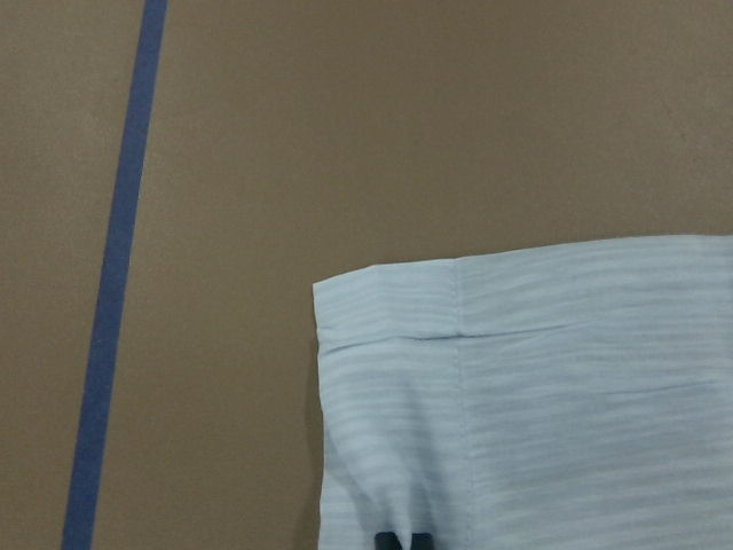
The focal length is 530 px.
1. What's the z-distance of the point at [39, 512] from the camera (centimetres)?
17.4 centimetres
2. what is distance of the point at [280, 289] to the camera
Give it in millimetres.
190 millimetres
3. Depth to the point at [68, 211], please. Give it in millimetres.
206 millimetres
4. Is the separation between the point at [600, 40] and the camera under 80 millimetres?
No
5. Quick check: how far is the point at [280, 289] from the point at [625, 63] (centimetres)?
15.7 centimetres
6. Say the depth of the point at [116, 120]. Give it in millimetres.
216 millimetres
